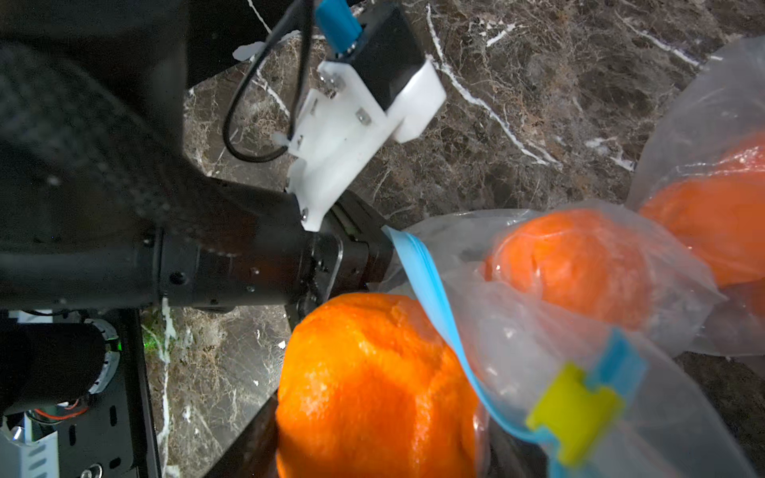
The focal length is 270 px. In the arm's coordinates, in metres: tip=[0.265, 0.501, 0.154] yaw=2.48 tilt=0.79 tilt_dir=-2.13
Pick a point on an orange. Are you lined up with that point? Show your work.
Orange: pixel (378, 402)
Where the gripper would land, going straight down: (380, 398)
Gap right in the picture ≈ 0.001 m
Gap up in the picture ≈ 0.002 m
Picture right, in the arm's axes = (cos(yaw), sin(yaw)) = (cos(2.48), sin(2.48)) = (-0.789, 0.614)
Picture up, in the arm's axes = (-sin(yaw), cos(yaw)) = (-0.614, -0.789)
Move = gap right · picture right + gap up · picture up = 0.001 · (-0.789, 0.614) + 0.002 · (-0.614, -0.789) = (-0.002, -0.001) m
Goal = tip + move = (0.265, 0.501) + (-0.002, -0.001) = (0.263, 0.500) m
Distance to move = √((-0.002)² + (-0.001)²) = 0.002 m
Lined up (within 0.02 m)? 0.002 < 0.02, so yes
